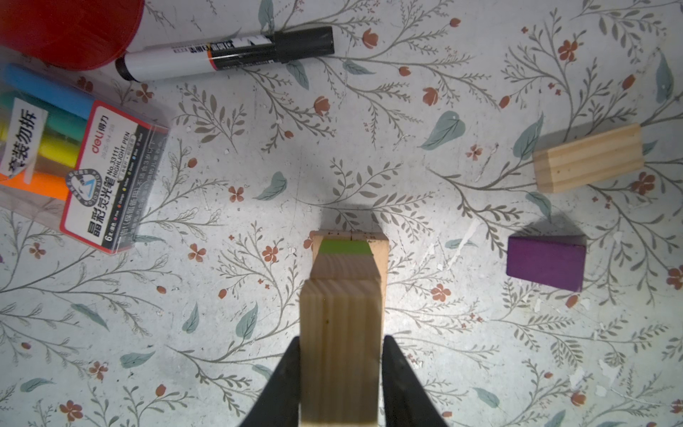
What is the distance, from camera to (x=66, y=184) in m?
0.17

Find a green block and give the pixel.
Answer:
[345, 247]

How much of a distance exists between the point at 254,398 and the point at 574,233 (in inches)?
11.19

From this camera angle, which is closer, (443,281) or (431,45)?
(431,45)

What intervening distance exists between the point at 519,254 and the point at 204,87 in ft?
0.84

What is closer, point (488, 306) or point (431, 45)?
point (431, 45)

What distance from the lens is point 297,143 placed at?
177mm

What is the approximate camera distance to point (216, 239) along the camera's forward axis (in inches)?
7.38

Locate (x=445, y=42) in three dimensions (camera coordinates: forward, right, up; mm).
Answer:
(167, 72, 111)

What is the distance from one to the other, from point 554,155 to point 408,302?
13.9 centimetres

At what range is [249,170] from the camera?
0.18m

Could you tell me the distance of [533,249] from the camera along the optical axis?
0.17 metres

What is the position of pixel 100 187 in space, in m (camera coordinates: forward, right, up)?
(0.166, -0.167, 0.017)

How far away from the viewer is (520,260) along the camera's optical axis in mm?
178

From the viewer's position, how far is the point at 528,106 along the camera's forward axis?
171 millimetres

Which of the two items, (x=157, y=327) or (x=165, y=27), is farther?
(x=157, y=327)

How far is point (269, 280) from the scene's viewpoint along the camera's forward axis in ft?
0.63

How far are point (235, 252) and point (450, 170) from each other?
17.4cm
